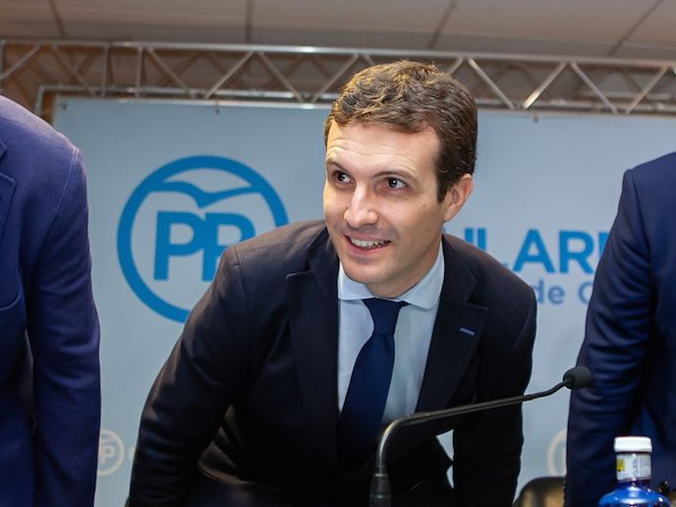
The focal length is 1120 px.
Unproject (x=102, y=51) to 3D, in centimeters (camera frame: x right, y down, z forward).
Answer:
(-112, -96, 533)

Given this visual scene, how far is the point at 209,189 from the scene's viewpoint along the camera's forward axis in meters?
4.60

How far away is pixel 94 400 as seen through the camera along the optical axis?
187 centimetres

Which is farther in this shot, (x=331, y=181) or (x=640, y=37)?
(x=640, y=37)

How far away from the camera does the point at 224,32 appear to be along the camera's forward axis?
519cm

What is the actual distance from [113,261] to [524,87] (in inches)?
95.0

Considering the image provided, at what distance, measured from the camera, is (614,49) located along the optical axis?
5295mm

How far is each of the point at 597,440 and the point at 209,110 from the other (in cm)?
297

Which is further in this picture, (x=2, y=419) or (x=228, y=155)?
(x=228, y=155)

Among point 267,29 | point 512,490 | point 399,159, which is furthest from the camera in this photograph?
point 267,29

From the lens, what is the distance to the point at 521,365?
6.83 feet

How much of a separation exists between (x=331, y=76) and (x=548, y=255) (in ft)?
5.23

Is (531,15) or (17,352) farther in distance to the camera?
(531,15)

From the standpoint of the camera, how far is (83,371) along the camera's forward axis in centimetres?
185

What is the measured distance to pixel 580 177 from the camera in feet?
15.4

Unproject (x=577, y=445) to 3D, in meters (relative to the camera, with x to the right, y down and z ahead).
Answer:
(0.45, 0.36, 2.08)

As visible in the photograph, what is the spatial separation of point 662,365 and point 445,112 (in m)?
0.66

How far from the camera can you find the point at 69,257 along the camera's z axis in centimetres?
185

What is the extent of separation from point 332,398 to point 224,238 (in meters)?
2.70

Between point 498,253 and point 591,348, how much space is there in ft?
8.15

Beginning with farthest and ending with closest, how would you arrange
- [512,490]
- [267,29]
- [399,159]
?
[267,29] → [512,490] → [399,159]

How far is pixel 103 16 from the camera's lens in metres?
5.00

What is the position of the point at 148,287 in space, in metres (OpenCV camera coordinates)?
(-0.76, 0.14, 4.48)
